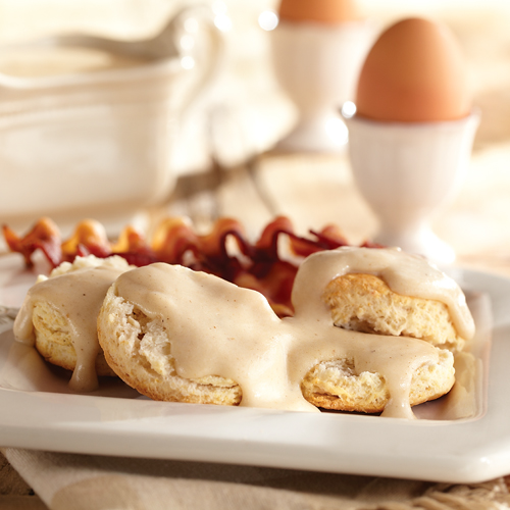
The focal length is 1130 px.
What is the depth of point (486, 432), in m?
0.284
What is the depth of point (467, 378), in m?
0.311
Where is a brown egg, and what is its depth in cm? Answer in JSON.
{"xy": [414, 75], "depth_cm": 42.4}
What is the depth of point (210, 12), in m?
0.489
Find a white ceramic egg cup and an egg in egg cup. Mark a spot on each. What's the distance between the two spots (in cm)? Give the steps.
White ceramic egg cup: pixel (410, 176), depth ≈ 44.3 cm
Egg in egg cup: pixel (412, 133), depth ≈ 43.1 cm
Offset in the image plane ≈ 1.6 cm
Depth offset = 44.3 - 43.1 = 1.2 cm
Straight-line distance = sqrt(offset in the image plane^2 + depth offset^2) = sqrt(1.6^2 + 1.2^2) = 2.0 cm
